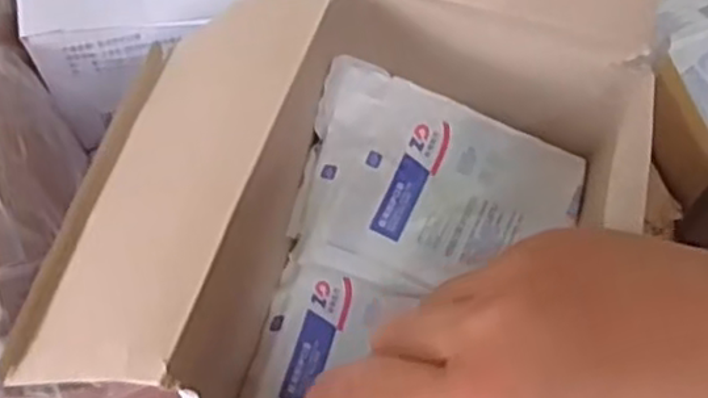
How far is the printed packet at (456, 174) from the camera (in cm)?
57.5
